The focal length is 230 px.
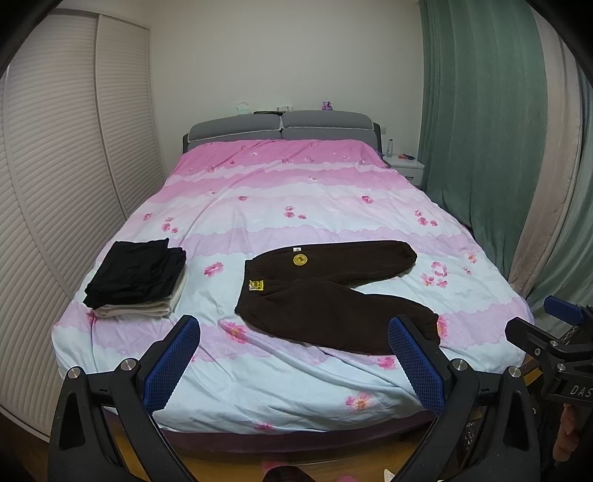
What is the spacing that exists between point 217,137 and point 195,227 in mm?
1349

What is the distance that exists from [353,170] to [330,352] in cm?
113.8

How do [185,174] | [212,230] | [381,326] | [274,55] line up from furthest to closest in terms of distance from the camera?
[274,55] > [185,174] > [212,230] > [381,326]

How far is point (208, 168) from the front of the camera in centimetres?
142.5

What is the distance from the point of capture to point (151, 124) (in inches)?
71.81

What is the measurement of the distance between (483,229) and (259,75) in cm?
244.2

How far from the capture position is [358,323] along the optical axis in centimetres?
50.4

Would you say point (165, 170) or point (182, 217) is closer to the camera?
point (182, 217)

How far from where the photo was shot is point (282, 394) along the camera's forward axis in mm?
393

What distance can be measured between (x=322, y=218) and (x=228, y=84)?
193.5 centimetres

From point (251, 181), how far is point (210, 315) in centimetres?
84.9

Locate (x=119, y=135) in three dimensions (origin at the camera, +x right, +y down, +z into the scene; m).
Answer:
(-1.501, -1.002, 1.351)

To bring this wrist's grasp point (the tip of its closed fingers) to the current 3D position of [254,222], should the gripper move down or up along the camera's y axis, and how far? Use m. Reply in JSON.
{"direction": "up", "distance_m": 0.148}

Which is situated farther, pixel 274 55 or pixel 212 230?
pixel 274 55

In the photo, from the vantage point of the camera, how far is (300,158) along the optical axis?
1490 millimetres

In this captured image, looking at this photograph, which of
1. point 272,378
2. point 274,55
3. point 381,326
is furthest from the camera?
point 274,55

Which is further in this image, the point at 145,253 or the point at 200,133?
the point at 200,133

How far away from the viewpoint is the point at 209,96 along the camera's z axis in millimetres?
1819

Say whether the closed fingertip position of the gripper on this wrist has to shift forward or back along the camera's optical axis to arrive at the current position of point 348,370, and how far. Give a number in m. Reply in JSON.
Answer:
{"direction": "forward", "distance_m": 0.298}

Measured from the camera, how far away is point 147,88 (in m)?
1.577

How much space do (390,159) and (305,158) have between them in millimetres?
1235

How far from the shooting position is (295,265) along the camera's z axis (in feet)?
2.204

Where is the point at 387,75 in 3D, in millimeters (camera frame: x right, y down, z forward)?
(974, -1816, 1689)

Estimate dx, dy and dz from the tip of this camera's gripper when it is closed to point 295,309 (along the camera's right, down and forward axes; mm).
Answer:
(6, 105, 412)

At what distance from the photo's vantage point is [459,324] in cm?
49.7

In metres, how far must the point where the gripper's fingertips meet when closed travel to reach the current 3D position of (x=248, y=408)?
0.388

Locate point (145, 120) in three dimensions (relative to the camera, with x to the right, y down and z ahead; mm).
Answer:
(-1530, -1348, 1694)
